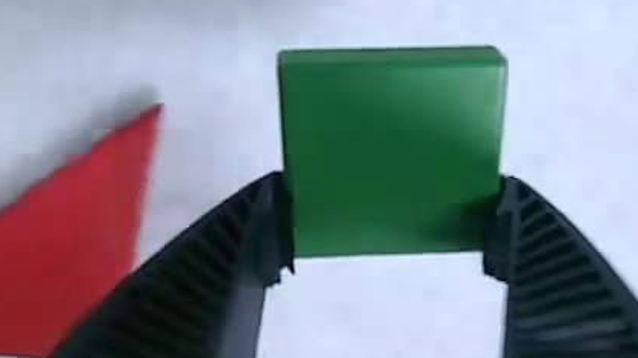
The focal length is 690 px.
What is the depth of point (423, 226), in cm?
12.5
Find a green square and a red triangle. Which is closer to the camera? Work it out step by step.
Green square: at (391, 148), depth ~ 12.0 cm
Red triangle: at (31, 228), depth ~ 16.1 cm
Compare the depths: 12.0 < 16.1
Closer: green square
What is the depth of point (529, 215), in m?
0.118
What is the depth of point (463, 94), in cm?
11.7
